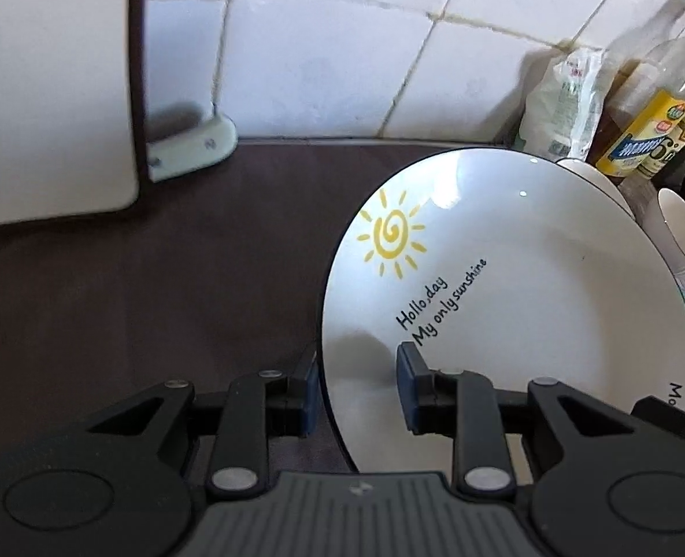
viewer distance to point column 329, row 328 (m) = 0.17
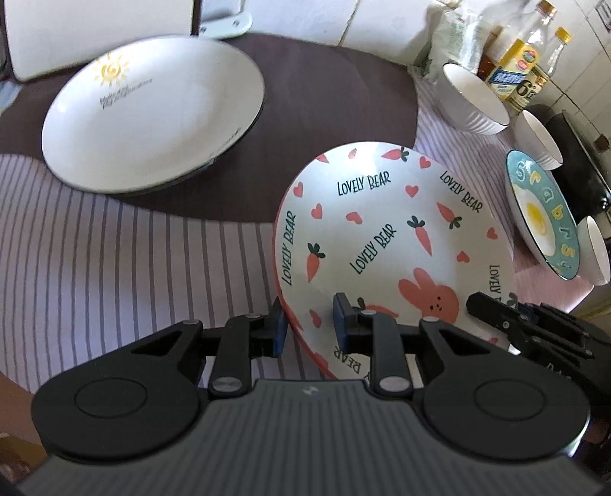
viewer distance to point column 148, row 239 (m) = 0.17
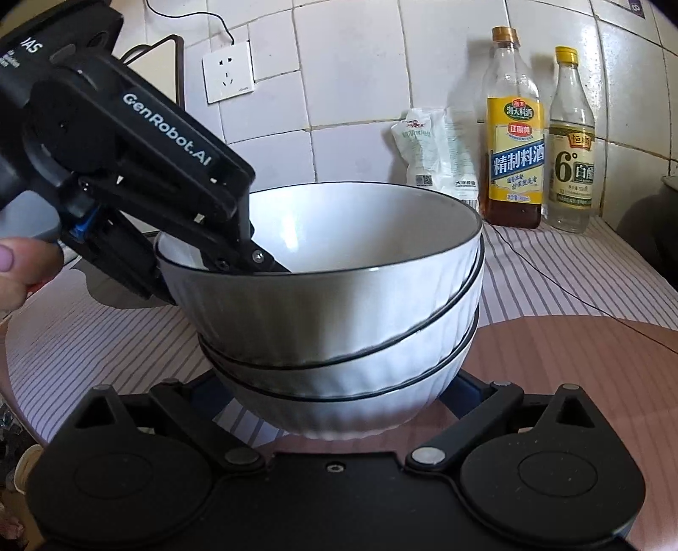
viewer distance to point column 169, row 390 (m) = 0.08
